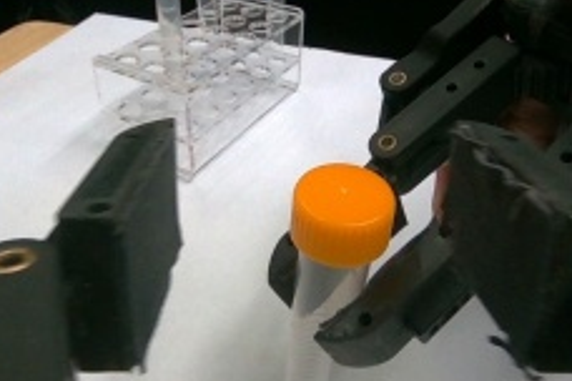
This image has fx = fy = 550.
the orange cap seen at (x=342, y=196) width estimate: 0.02 m
